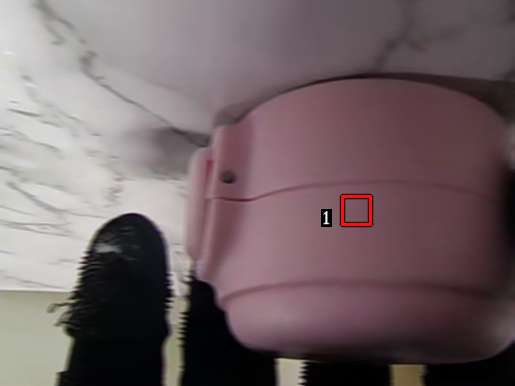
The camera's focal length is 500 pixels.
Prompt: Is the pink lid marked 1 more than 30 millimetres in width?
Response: Yes.

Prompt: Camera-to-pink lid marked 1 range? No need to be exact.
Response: 77 millimetres.

